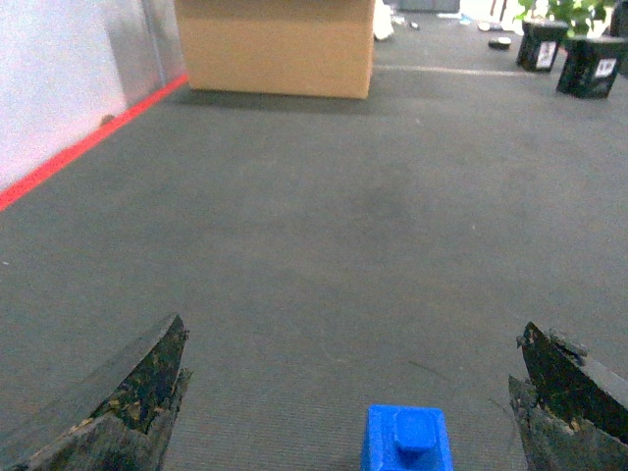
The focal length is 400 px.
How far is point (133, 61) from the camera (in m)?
0.925
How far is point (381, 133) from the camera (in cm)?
80.2
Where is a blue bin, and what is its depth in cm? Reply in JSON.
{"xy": [406, 439], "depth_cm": 20.8}
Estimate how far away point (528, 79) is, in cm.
117.2
